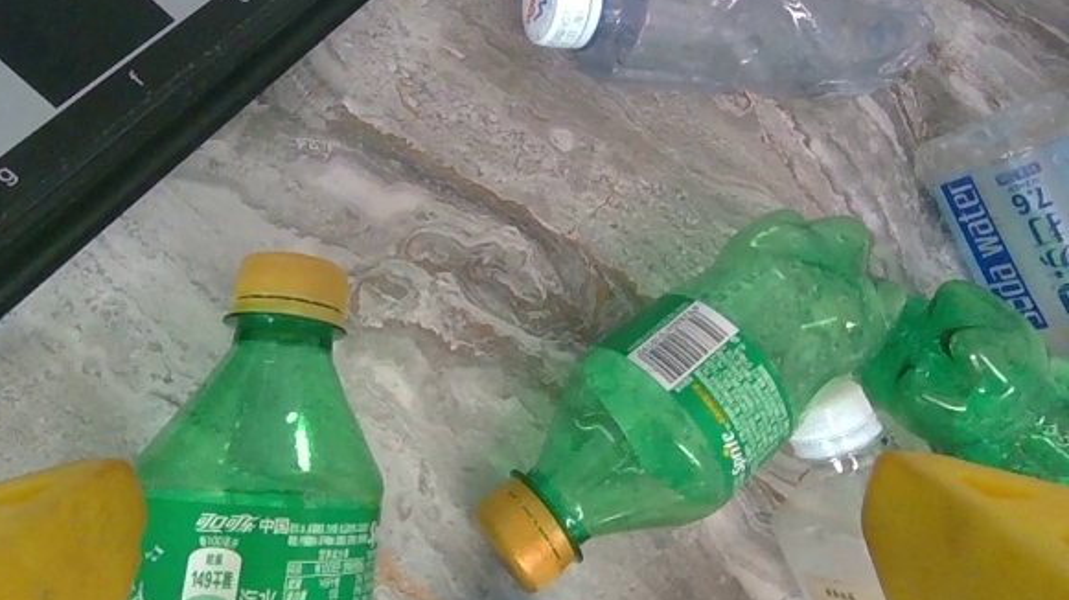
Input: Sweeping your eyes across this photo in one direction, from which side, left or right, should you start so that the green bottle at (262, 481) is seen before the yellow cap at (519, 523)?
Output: Left
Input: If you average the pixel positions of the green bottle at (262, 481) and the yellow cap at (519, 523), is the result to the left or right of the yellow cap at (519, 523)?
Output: Left
